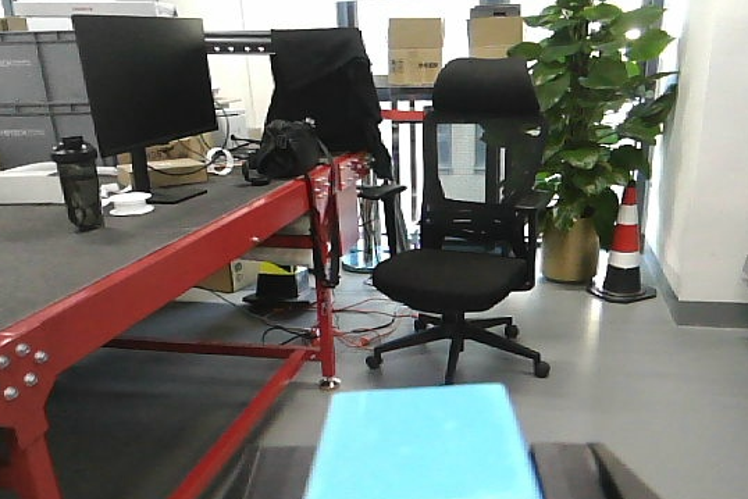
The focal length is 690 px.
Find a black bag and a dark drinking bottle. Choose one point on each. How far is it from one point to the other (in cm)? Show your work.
Black bag: pixel (289, 149), depth ≈ 203.0 cm
Dark drinking bottle: pixel (77, 184), depth ≈ 152.9 cm
Gap in the image plane ≈ 41.8 cm
Depth gap = 203.0 - 152.9 = 50.1 cm
Distance = sqrt(gap in the image plane^2 + depth gap^2) = sqrt(41.8^2 + 50.1^2) = 65.2 cm
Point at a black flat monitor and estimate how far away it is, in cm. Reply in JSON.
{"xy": [143, 85], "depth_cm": 171.0}
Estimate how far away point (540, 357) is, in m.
2.372
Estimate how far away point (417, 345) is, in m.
2.635
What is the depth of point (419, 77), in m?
3.094
